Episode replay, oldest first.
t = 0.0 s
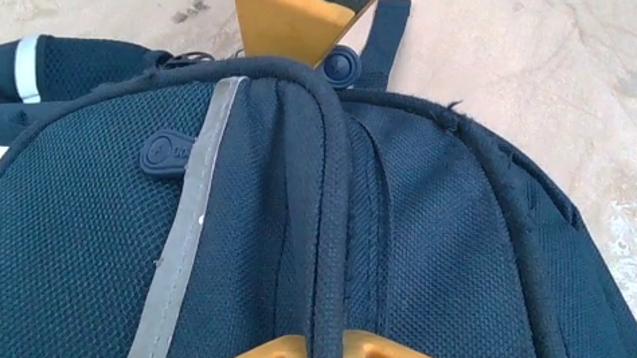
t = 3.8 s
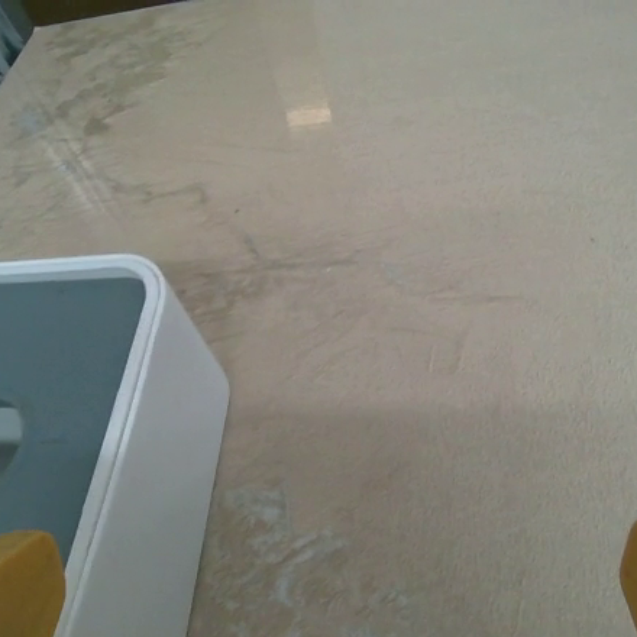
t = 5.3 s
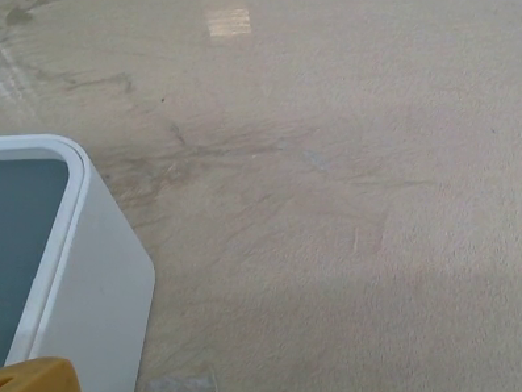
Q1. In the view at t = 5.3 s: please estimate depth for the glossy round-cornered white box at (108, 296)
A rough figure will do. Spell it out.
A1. Six inches.

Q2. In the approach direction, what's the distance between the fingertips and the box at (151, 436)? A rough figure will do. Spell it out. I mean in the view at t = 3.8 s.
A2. Two inches.

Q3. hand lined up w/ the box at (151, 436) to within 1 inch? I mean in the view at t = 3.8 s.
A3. No.

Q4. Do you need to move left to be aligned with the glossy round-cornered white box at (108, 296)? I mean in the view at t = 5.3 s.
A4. Yes.

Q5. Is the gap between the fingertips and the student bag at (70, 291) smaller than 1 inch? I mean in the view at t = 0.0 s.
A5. No.

